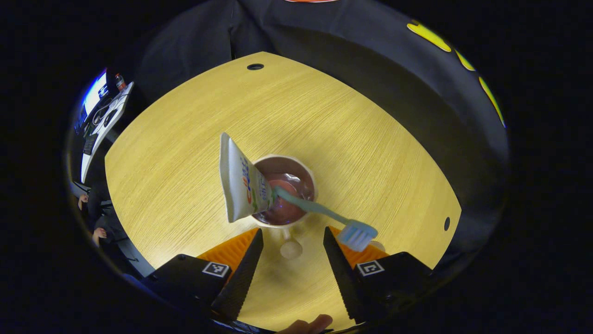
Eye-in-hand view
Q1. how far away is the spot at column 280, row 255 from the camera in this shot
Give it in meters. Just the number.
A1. 0.187

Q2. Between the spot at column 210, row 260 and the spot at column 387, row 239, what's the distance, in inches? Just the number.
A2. 10.7

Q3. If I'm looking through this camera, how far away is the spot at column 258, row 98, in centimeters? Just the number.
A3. 27.6

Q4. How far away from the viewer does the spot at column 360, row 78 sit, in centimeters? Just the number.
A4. 28.0

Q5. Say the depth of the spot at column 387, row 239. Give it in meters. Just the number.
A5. 0.204

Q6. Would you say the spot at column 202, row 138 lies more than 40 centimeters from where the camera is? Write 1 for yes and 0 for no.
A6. 0

